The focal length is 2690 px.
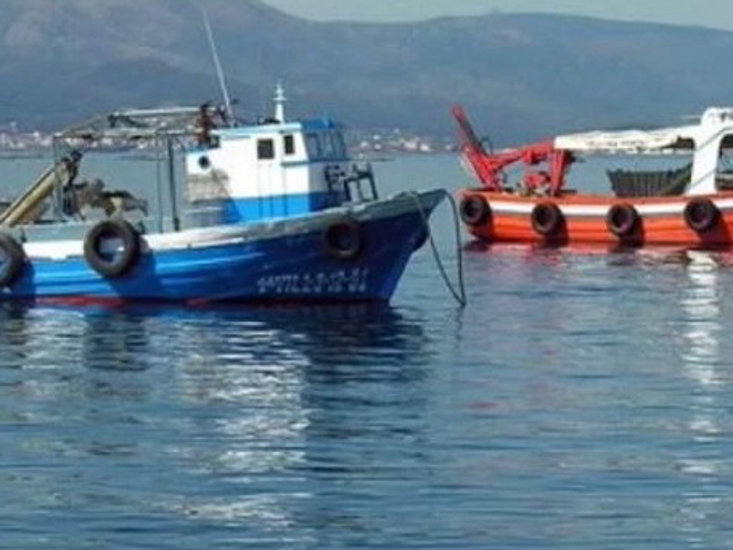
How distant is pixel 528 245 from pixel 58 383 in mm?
38561

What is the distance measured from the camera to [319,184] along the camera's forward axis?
4946 cm

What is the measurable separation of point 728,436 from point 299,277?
18.7m

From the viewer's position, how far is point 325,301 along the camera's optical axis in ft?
162

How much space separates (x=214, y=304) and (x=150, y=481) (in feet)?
71.5

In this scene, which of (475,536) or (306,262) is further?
(306,262)

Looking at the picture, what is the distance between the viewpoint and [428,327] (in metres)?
46.8

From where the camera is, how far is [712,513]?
24.8 m

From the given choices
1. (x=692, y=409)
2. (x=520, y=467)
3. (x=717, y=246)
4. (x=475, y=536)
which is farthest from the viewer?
(x=717, y=246)

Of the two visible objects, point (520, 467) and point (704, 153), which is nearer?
point (520, 467)

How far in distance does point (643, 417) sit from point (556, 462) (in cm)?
454

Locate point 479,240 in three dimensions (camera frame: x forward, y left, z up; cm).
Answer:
(7738, -326, 99)

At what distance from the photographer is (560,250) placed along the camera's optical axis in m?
72.1

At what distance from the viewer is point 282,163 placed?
49.3 m

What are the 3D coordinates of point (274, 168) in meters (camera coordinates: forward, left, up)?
(49.41, 1.69, 1.96)

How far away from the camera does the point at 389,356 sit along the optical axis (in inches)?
1625

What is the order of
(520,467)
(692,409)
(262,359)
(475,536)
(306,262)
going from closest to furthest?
(475,536) < (520,467) < (692,409) < (262,359) < (306,262)

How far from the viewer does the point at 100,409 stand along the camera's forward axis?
3395 centimetres

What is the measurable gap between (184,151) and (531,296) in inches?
325

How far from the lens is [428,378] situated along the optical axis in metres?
37.9

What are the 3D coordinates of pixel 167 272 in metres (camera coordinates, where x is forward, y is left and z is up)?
(48.85, 3.59, 0.04)

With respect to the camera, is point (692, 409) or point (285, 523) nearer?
point (285, 523)

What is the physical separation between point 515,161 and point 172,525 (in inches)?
2202
